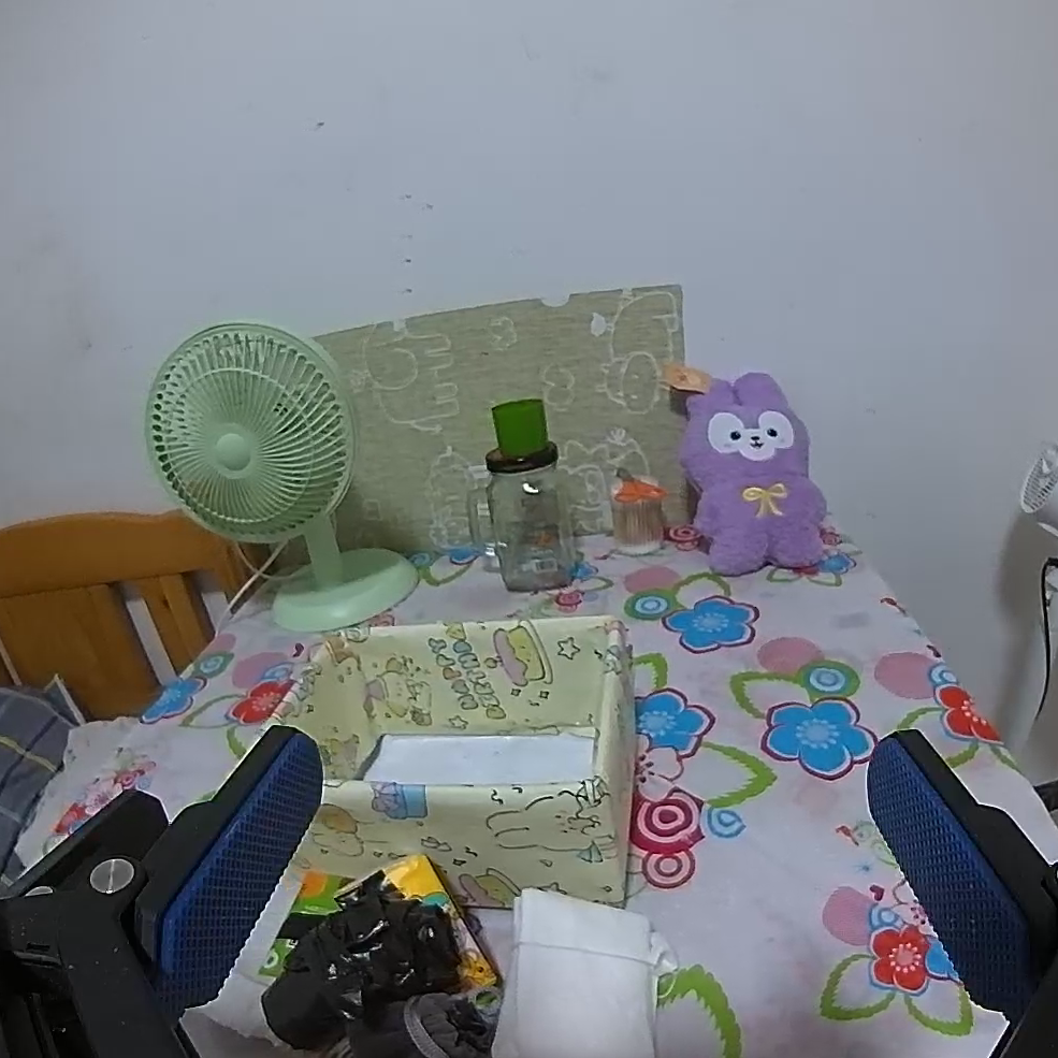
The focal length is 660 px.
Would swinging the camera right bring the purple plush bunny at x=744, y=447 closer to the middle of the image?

Yes.

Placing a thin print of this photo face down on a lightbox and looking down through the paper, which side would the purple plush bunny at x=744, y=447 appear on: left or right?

Left.

